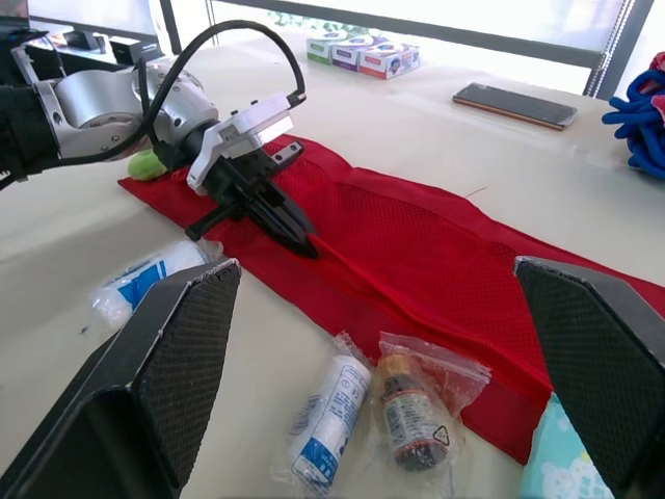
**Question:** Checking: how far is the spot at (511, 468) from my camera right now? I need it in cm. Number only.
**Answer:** 21.4

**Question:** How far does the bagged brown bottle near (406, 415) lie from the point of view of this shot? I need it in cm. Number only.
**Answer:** 21.8

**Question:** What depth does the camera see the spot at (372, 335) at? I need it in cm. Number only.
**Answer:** 27.5

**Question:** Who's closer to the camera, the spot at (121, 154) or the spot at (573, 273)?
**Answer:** spot at (573, 273)

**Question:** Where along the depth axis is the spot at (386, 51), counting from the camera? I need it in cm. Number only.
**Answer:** 65.5

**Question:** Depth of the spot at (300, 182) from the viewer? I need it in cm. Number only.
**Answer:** 40.0

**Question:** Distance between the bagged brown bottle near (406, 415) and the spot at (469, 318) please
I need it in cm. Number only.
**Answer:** 9.2

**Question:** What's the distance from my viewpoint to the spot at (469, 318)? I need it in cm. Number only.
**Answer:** 28.0

